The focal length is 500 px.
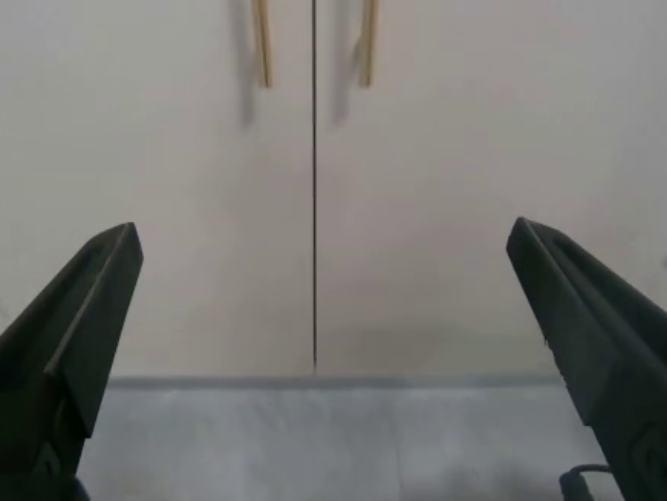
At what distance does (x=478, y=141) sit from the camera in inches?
18.57

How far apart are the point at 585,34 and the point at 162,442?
0.779 m

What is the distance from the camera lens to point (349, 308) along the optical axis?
0.638m

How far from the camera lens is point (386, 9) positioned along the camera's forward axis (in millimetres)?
383

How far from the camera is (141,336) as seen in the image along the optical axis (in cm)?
65.2

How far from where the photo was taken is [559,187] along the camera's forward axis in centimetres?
51.7

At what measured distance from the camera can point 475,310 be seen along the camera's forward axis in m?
0.657

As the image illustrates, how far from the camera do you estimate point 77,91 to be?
0.405 metres

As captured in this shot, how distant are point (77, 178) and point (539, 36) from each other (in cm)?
42.9

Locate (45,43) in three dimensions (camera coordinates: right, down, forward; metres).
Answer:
(-0.230, -0.165, 0.375)

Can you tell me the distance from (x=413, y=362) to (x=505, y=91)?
0.426 metres

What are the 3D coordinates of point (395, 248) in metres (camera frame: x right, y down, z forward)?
(0.067, -0.002, 0.565)

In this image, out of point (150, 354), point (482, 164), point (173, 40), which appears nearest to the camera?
point (173, 40)

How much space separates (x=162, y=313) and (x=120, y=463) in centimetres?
31.8

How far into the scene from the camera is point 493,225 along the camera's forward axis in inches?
21.60

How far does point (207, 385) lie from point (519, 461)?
0.522m

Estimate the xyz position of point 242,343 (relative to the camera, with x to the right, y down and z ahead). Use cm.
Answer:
(-12.8, 13.0, 68.2)

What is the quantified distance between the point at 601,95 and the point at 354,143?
0.708ft

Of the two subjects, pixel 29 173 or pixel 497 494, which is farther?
pixel 497 494

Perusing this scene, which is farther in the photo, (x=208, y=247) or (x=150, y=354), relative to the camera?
(x=150, y=354)

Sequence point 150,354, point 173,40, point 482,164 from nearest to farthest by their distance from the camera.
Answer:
point 173,40 → point 482,164 → point 150,354

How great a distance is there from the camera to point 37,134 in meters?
0.430

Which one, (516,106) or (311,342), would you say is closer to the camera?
(516,106)
